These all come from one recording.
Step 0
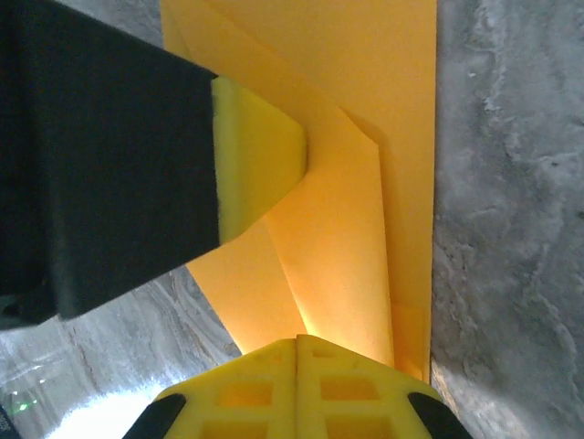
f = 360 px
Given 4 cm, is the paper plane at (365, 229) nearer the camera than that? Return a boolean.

false

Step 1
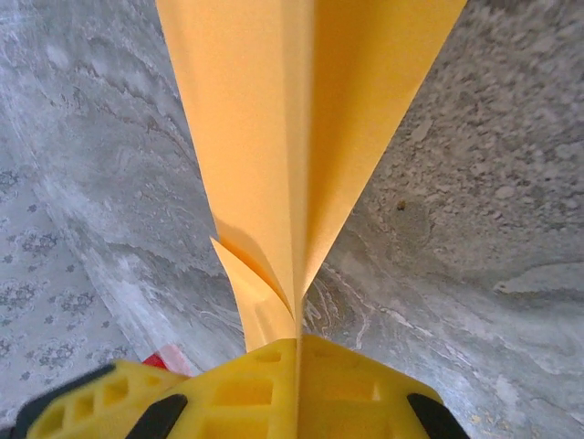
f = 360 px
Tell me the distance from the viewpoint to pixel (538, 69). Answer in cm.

5.7 cm

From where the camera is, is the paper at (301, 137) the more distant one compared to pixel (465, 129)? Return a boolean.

true

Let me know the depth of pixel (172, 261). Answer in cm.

23.5 cm

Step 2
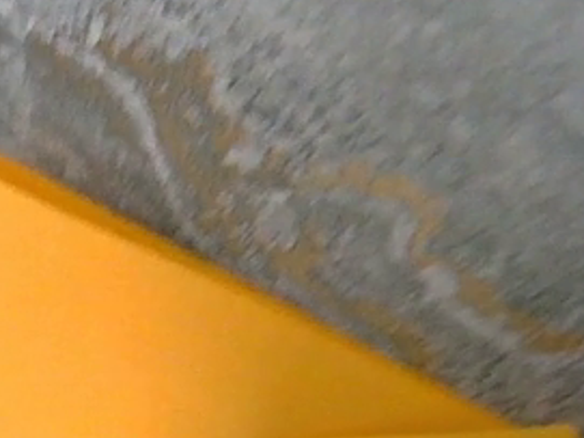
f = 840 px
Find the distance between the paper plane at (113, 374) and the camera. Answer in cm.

9.5 cm

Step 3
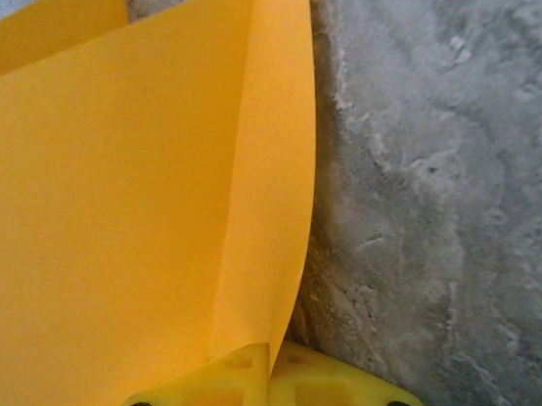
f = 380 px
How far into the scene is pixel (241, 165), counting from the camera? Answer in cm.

8.2 cm

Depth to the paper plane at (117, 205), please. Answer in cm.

8.3 cm

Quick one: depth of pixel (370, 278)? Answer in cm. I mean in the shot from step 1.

10.9 cm

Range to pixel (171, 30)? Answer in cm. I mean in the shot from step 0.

12.6 cm

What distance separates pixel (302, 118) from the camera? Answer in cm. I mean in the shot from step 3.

6.7 cm

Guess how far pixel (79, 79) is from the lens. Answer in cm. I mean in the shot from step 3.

7.3 cm

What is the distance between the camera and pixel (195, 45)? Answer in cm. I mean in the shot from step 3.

7.3 cm

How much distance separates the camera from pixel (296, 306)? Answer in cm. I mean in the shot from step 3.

8.4 cm

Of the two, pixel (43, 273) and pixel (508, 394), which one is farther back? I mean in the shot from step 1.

pixel (43, 273)

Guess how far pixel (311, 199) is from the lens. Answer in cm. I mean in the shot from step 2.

8.0 cm

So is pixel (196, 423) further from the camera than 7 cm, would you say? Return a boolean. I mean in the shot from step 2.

true

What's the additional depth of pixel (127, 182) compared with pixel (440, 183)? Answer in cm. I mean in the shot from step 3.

2.8 cm

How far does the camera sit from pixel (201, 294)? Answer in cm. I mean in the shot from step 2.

8.6 cm

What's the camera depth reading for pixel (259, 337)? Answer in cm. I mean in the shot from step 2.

8.4 cm

